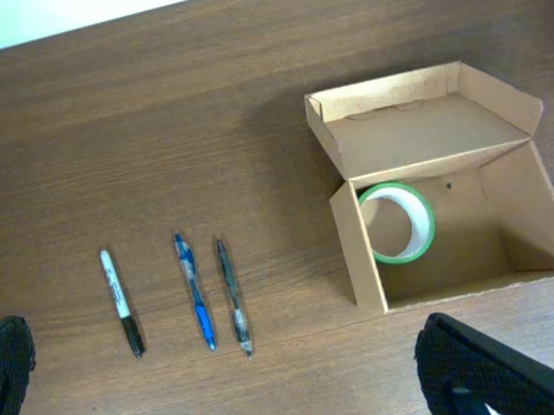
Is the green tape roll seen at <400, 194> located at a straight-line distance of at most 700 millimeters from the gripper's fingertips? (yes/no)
Yes

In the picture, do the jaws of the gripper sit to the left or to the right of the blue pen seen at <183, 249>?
Right

